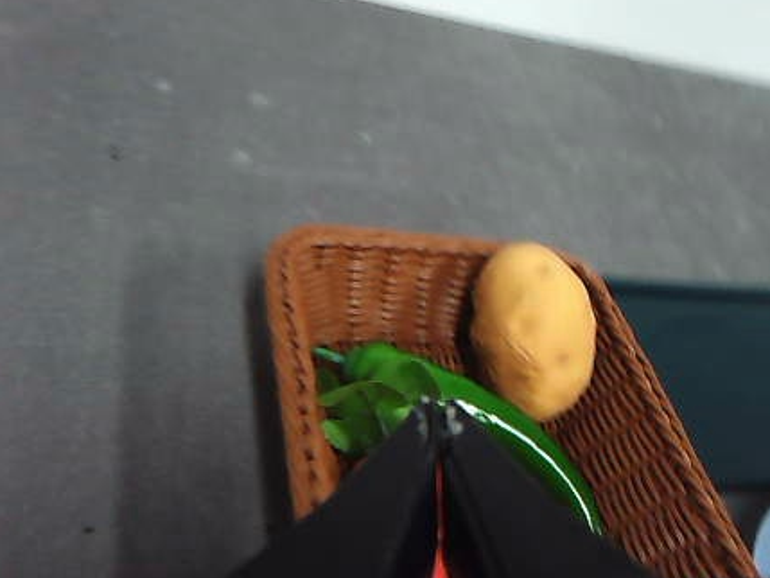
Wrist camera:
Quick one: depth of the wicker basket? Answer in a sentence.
I'd say 42.6 cm.
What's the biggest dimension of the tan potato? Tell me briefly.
About 9.1 cm, I think.
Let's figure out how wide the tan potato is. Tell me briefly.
6.4 cm or so.
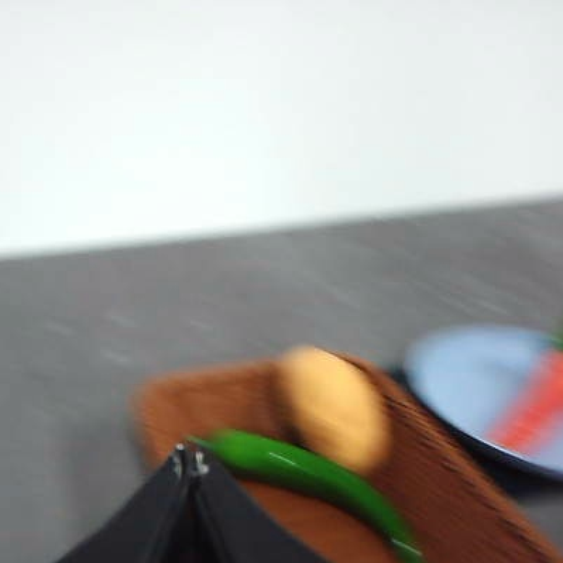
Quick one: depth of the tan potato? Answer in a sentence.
I'd say 44.5 cm.
